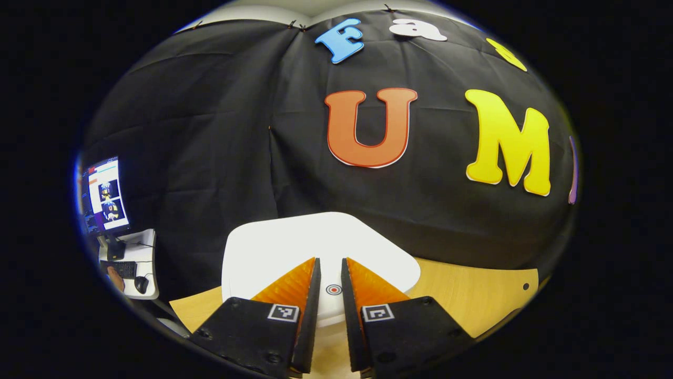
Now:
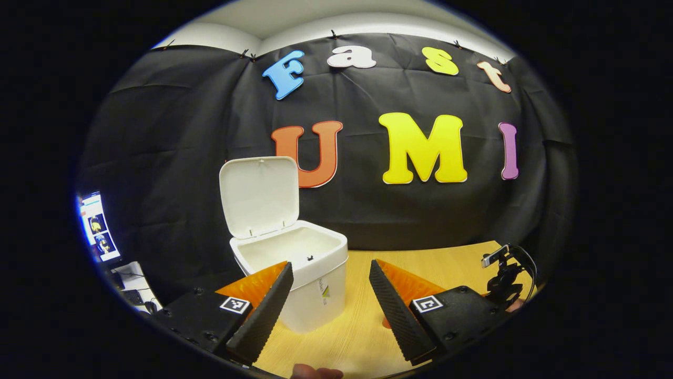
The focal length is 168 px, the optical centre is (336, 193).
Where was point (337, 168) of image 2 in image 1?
[407, 147]
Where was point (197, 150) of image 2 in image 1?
[236, 114]
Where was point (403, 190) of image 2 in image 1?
[486, 193]
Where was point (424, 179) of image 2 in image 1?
[512, 183]
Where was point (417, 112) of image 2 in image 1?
[507, 97]
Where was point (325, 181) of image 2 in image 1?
[390, 162]
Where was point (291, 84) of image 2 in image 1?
[349, 48]
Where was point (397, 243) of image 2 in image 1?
[455, 256]
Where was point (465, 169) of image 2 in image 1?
[549, 180]
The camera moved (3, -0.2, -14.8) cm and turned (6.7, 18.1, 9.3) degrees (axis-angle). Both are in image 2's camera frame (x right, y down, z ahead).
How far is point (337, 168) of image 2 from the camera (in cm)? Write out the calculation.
Match in image 1: (407, 147)
Lens distortion: too large to triangulate
Depth ≈ 61.7 cm
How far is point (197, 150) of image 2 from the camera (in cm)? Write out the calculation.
Match in image 1: (236, 114)
Lens distortion: too large to triangulate
Depth ≈ 54.3 cm
